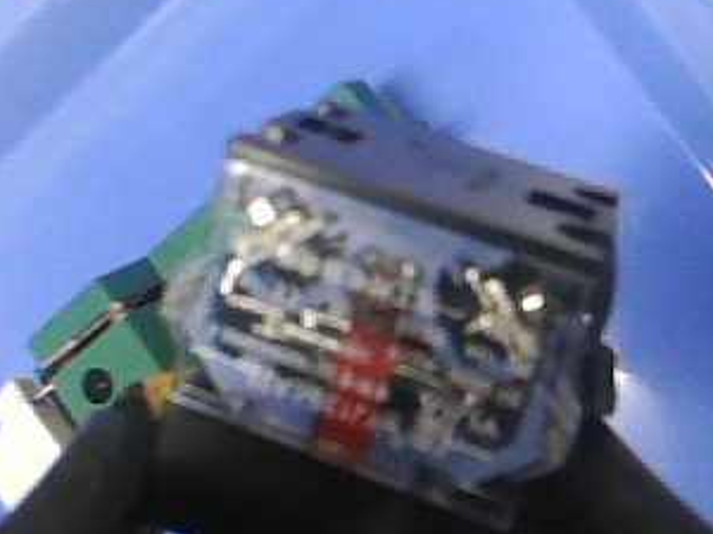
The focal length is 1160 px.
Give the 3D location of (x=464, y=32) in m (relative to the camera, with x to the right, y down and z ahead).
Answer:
(0.027, -0.058, 0.288)

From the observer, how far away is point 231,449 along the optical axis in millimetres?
104

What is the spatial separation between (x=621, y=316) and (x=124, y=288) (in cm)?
11.8

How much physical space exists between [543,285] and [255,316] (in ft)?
0.083

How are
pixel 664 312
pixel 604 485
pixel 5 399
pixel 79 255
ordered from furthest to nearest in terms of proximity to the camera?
pixel 79 255
pixel 5 399
pixel 664 312
pixel 604 485

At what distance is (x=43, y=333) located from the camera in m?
0.286

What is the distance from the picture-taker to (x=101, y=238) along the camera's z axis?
0.326 m

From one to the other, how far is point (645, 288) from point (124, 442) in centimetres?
19.0

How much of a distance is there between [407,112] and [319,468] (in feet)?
0.656

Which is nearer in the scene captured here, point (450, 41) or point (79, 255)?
point (450, 41)

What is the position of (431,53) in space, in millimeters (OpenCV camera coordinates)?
(19, -54, 291)

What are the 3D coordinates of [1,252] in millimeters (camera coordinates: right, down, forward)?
(-104, -4, 340)

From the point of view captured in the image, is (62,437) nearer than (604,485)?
No

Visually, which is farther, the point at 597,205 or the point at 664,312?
the point at 664,312

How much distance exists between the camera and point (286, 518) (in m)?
0.103

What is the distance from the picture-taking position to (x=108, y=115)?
0.324 meters

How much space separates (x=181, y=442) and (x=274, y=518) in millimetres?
11

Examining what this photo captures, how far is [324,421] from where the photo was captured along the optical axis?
4.00 inches

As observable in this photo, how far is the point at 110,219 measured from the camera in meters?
0.325

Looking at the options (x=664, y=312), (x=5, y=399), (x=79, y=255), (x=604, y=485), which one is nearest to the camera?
(x=604, y=485)

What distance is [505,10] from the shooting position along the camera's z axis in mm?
284

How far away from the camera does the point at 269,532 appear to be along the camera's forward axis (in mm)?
103
